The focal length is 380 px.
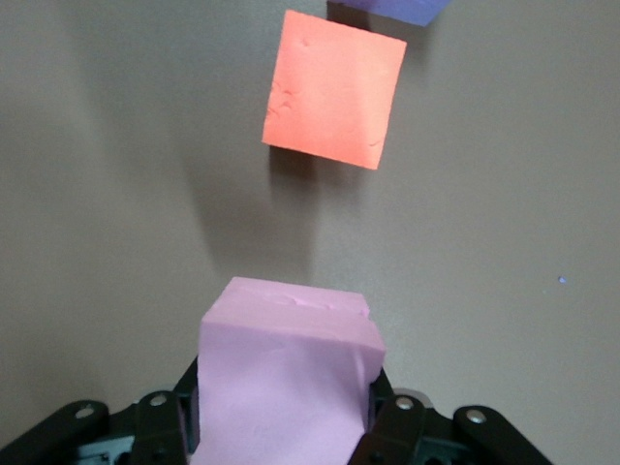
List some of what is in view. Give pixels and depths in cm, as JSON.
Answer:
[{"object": "orange block", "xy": [334, 87], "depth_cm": 18.1}]

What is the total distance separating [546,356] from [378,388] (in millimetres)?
229

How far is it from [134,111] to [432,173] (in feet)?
0.643

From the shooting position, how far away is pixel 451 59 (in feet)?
0.771

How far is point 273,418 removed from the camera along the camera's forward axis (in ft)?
0.409

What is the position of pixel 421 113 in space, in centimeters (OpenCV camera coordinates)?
(7.0, -7.9, 24.2)

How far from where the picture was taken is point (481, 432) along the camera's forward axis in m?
0.099

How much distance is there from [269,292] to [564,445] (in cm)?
30.6

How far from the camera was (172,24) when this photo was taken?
22.3 centimetres

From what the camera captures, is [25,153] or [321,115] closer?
[321,115]

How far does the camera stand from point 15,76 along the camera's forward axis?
225mm

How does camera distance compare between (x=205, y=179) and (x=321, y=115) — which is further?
(x=205, y=179)

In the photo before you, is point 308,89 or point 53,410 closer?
point 308,89

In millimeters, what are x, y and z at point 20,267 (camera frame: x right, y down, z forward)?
(-198, 21, 252)

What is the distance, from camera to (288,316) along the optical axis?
0.443 feet

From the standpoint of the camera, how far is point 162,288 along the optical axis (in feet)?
0.852

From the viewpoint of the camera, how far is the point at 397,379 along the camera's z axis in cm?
28.5

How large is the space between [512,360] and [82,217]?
12.84 inches
